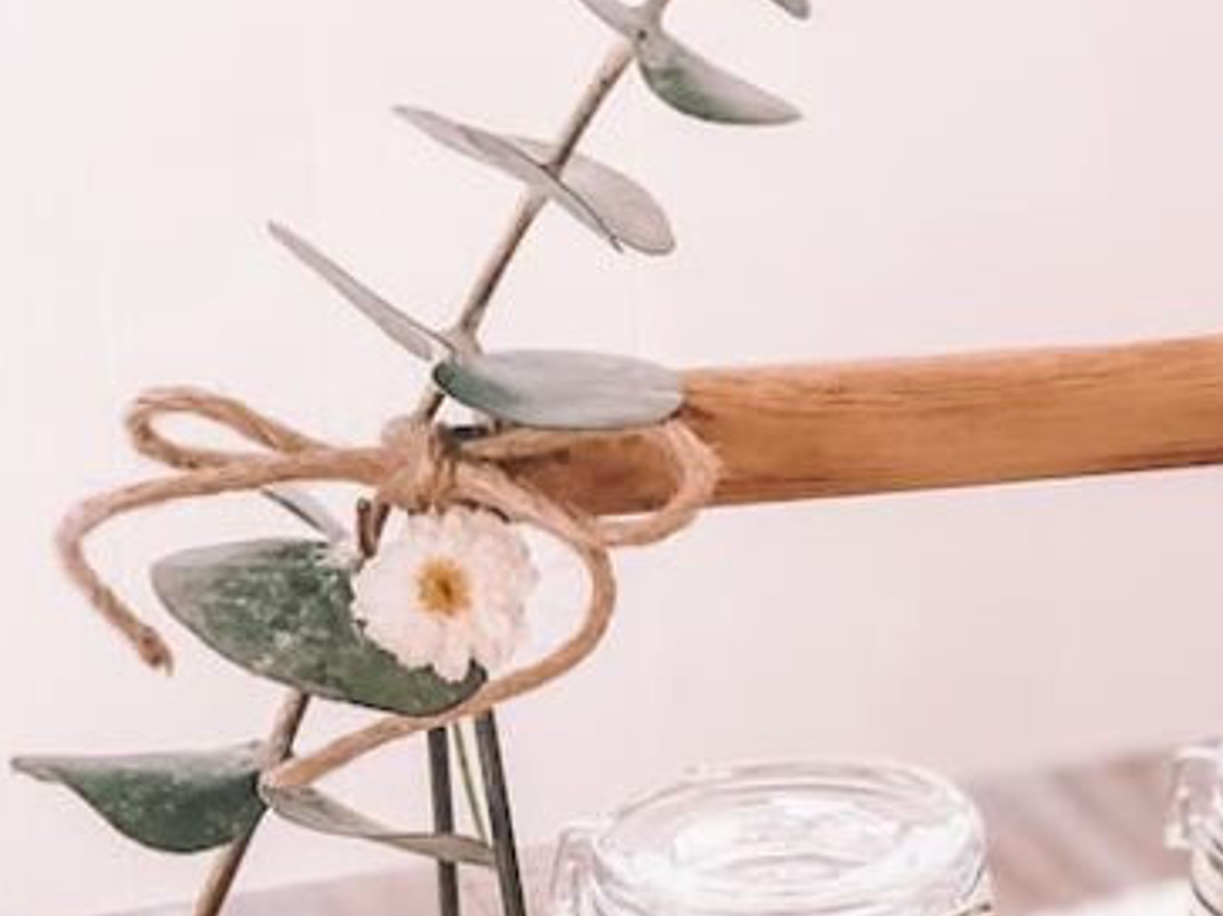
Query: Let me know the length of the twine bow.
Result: 8.3 centimetres
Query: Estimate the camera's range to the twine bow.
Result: 92.1 centimetres
